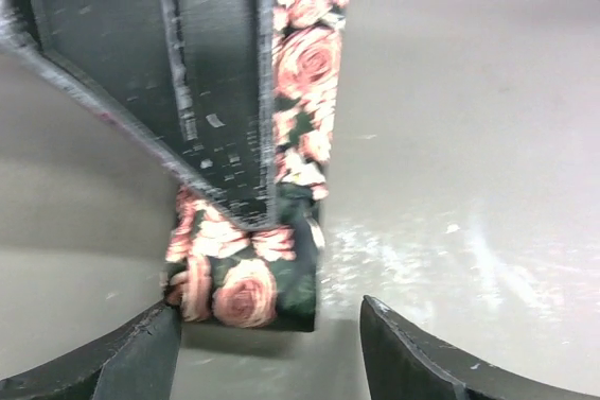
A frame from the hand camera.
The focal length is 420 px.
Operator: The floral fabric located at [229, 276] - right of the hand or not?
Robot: nope
